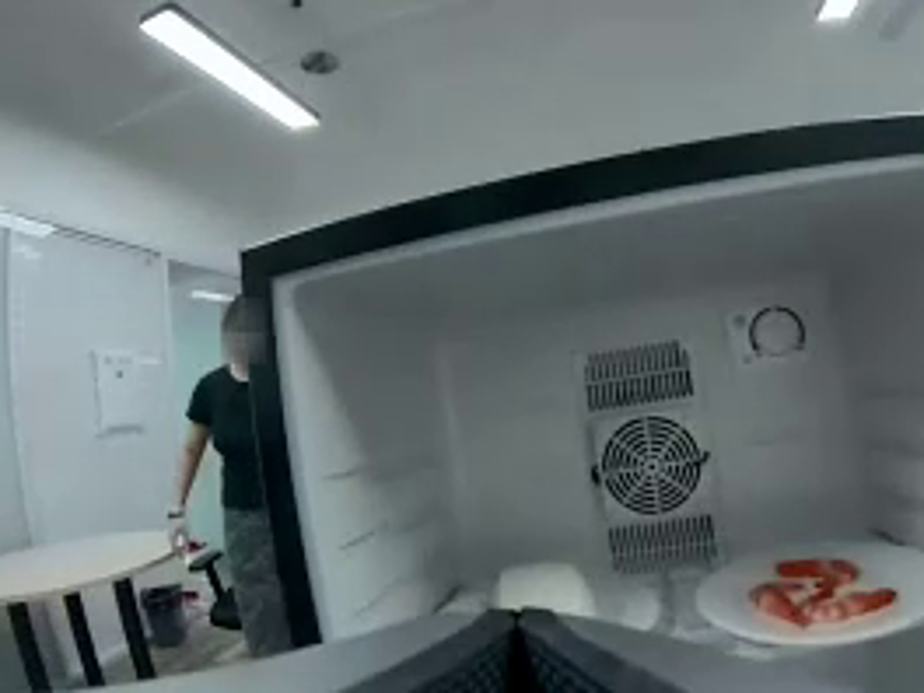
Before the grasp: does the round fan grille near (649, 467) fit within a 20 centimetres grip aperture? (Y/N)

Y

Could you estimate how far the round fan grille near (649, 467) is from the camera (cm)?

44 centimetres

